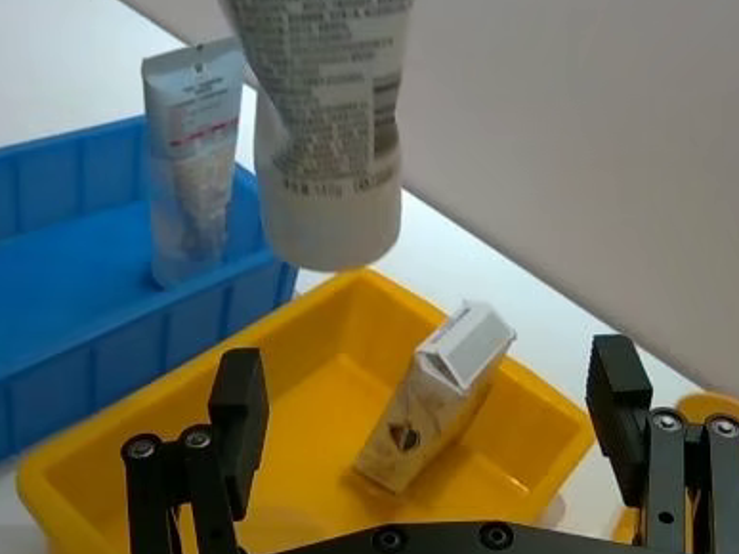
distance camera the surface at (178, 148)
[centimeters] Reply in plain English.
It's about 44.4 centimetres away.
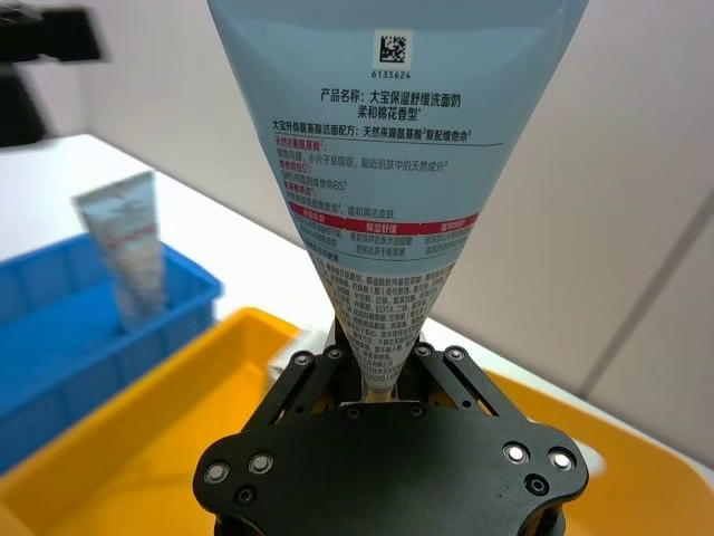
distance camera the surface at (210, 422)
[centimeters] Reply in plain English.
It's about 40.0 centimetres away.
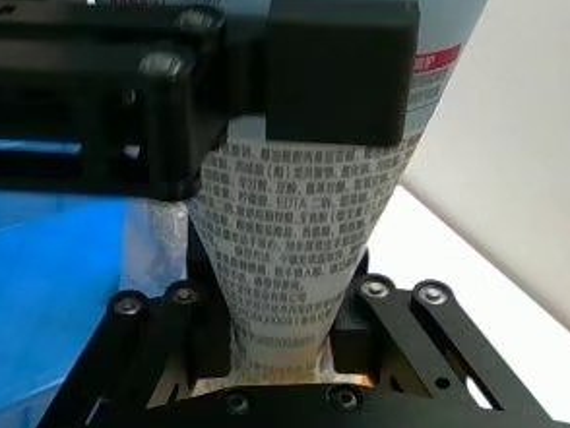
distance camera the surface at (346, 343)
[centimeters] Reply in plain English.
It's about 15.5 centimetres away.
